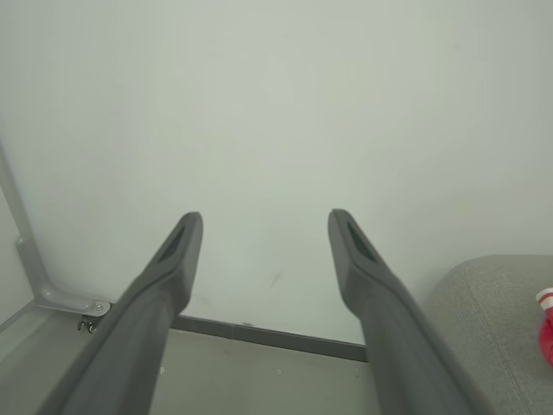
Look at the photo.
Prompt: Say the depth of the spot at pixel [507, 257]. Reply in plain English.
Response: Looks like 46.8 cm.

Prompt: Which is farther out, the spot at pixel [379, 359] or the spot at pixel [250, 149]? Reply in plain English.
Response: The spot at pixel [250, 149] is deeper.

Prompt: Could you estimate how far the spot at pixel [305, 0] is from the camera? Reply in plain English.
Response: 42.4 cm from the camera.

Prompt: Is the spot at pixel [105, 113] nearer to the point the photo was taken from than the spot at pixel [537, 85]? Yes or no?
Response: no

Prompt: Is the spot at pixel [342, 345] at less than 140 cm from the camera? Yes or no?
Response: yes

